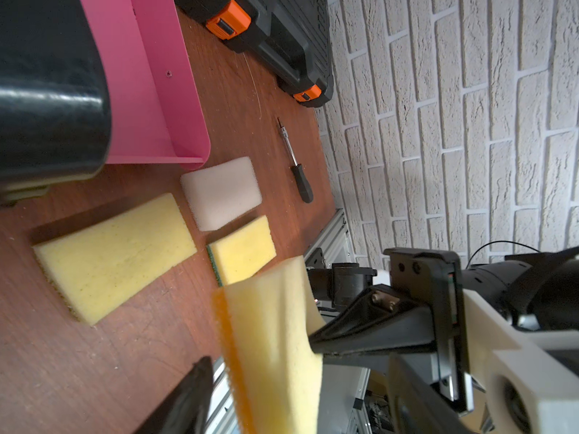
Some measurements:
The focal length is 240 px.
Prompt: Distance of point (x=300, y=132) from the lens, in inches?
Response: 22.6 in

Prompt: Need depth of point (x=190, y=294) from the camera. Report lengths in inches.
Response: 11.9 in

Prompt: Point (x=340, y=248) farther than point (x=406, y=15) by, in inches?
Response: 7.4 in

Prompt: Identify whichever of point (x=66, y=384) and point (x=310, y=190) lies farther from the camera.
Response: Point (x=310, y=190)

Prompt: What is the depth value of point (x=131, y=277), in inches?
Response: 9.3 in

Prompt: Point (x=300, y=132) to point (x=131, y=277), how far, in inches?
Response: 17.6 in

